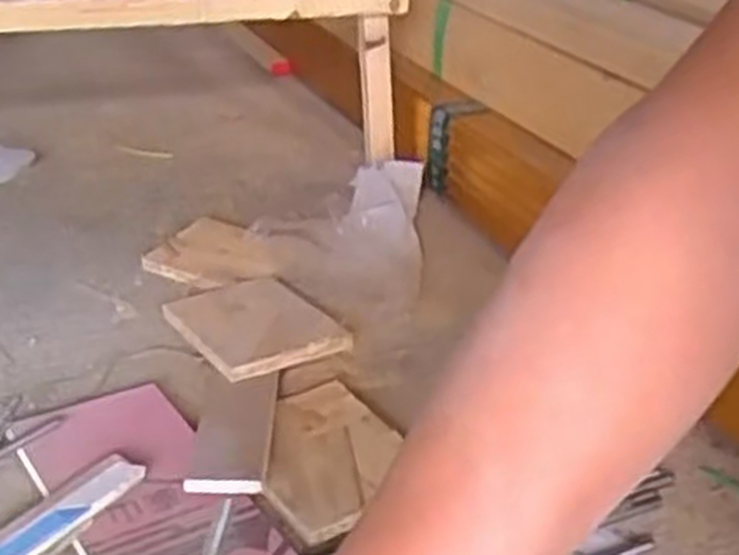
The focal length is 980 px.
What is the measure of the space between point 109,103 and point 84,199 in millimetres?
350

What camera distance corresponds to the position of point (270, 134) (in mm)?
1303

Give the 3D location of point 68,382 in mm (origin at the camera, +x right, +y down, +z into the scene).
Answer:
(-247, 85, 777)

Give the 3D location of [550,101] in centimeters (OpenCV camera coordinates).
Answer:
(16.4, -16.2, 95.0)

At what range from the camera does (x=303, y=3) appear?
40.84 inches

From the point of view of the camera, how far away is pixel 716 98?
31.6 cm

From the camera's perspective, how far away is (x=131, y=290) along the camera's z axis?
913 millimetres

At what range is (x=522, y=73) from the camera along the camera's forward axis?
0.97 metres

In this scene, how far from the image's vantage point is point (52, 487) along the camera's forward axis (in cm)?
63.5

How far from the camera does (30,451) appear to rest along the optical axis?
0.67 metres

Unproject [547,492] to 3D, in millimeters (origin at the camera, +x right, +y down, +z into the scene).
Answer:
(56, 69, 322)

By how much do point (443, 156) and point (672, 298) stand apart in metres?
0.79

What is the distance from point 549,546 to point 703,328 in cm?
8.7

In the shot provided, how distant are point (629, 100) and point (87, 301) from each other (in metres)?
0.52

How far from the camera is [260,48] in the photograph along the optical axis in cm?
153.0

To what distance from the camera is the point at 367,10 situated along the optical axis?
1074 mm
